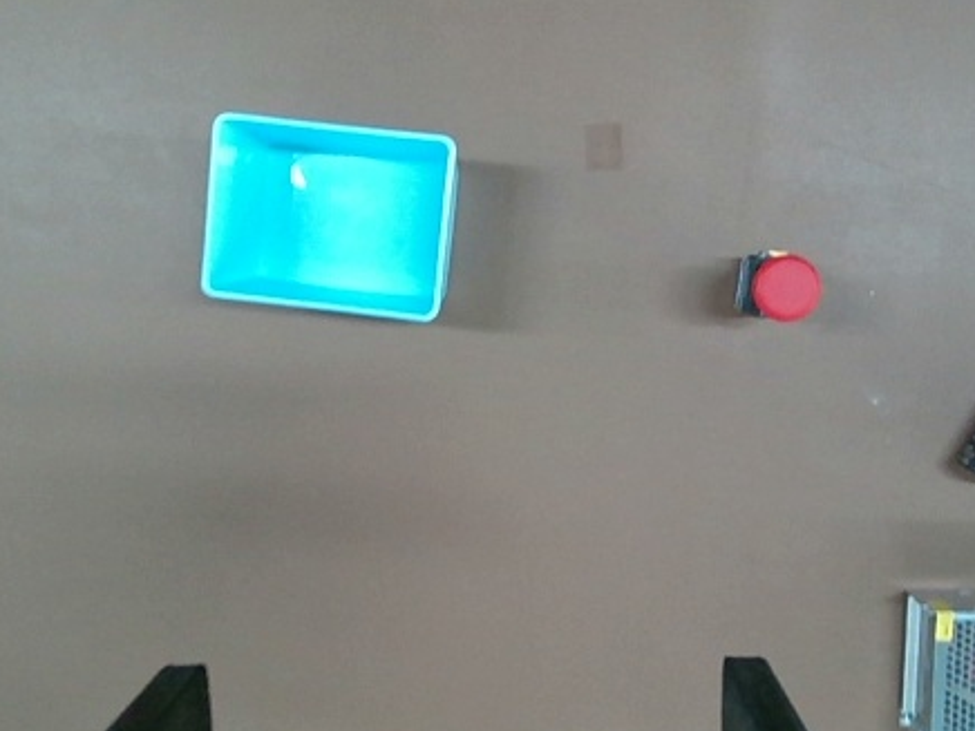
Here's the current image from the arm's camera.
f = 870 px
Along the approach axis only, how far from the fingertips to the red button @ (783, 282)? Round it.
13 in.
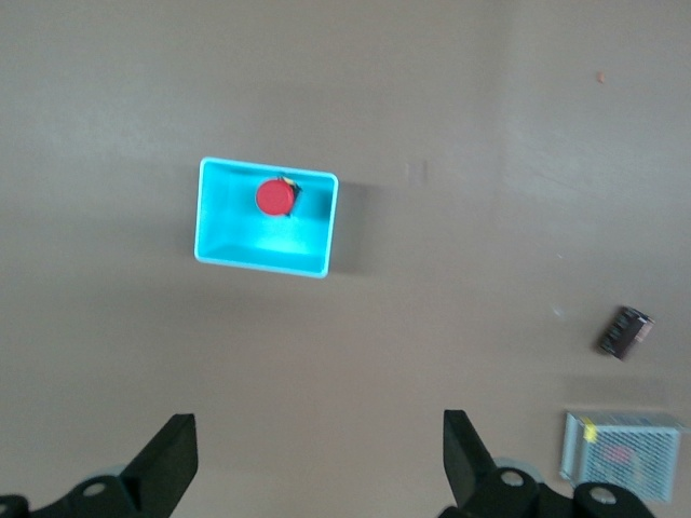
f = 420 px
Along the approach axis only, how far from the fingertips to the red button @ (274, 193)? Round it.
11 in.
